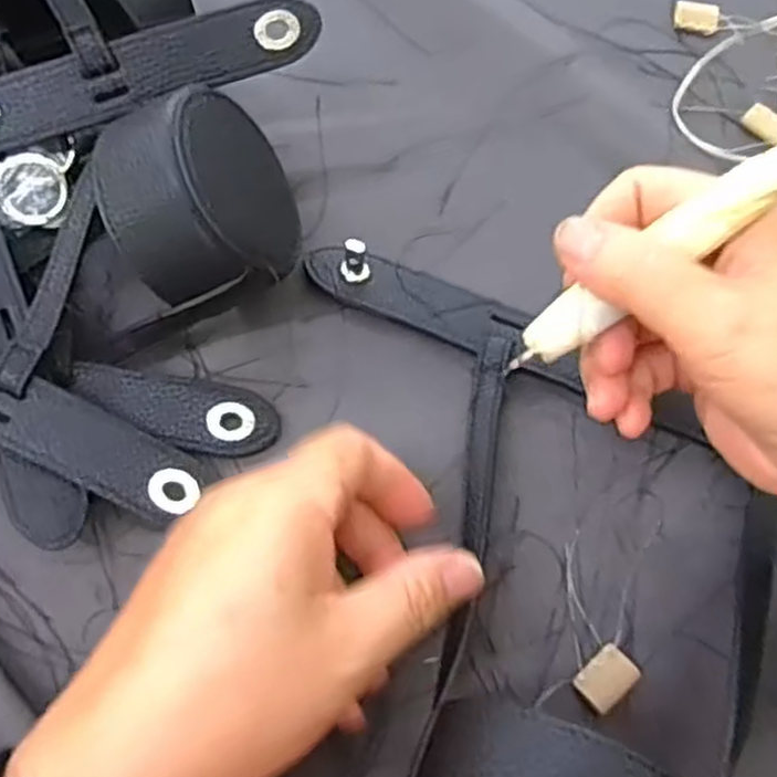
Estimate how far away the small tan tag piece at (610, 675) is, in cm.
28.6
